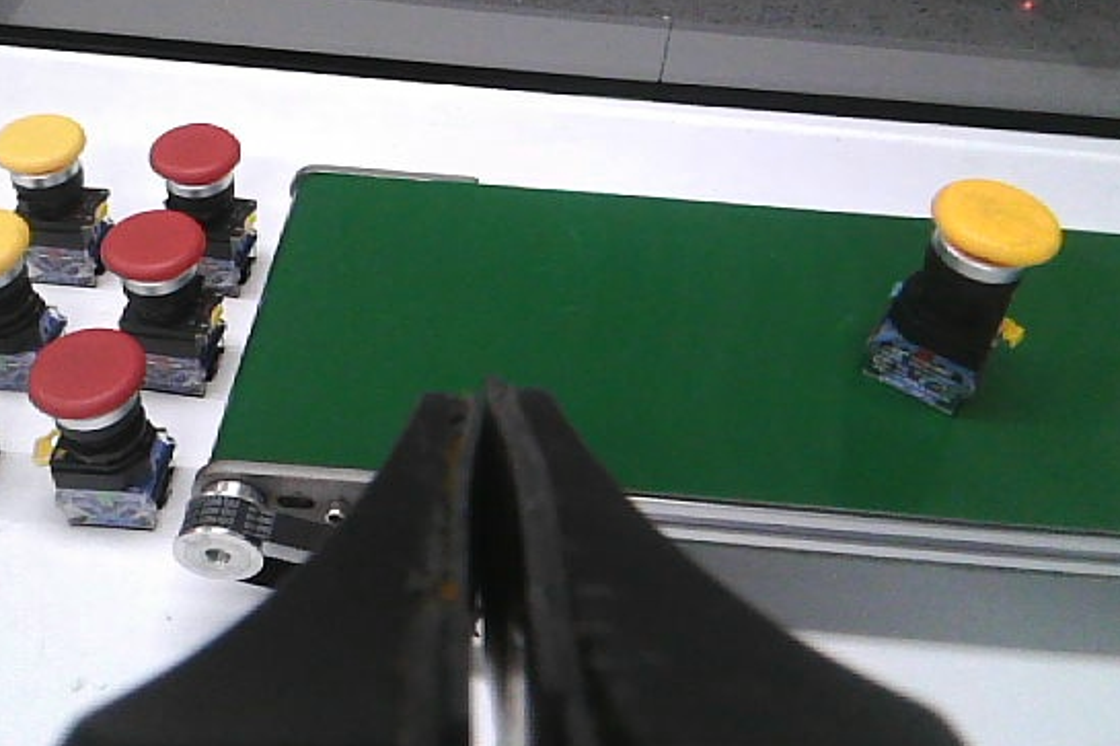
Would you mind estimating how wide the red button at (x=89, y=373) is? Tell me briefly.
About 3.7 centimeters, judging by the image.

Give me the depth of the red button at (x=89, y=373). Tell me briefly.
Roughly 34.0 centimeters from the viewpoint.

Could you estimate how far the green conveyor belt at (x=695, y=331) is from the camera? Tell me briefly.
About 37.4 centimeters from the camera.

